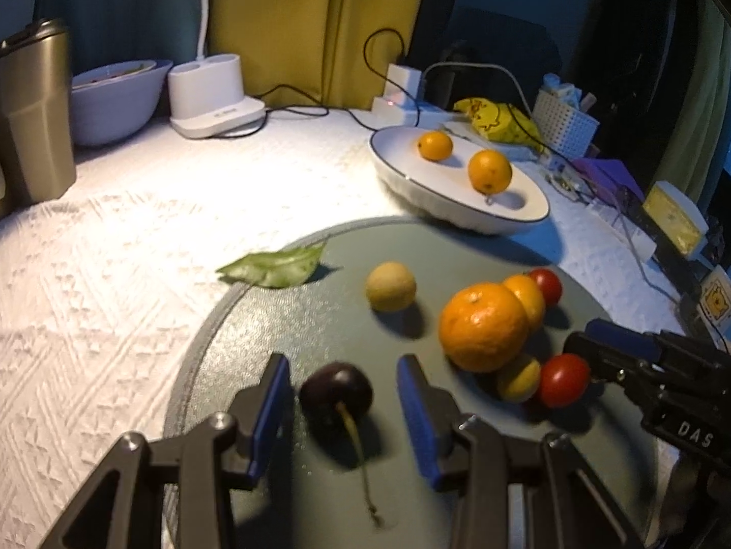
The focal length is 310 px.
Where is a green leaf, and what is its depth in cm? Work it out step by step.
Position in the image: (273, 267)
Edges: (219, 278), (321, 262)
Size in pixels = √((321 - 219)² + (278 - 262)²) = 103 px
Actual size ≈ 5.7 cm
Depth = focal length × actual size / size in pixels = 310 × 5.7 / 103 = 17.2 cm
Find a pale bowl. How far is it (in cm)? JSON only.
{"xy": [114, 99], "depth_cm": 20.2}
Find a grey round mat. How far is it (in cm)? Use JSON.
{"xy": [252, 343], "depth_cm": 13.9}
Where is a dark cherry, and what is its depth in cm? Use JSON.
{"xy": [335, 397], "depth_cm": 10.8}
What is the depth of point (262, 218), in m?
0.202
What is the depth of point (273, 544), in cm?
8.3
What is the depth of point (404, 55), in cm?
34.2
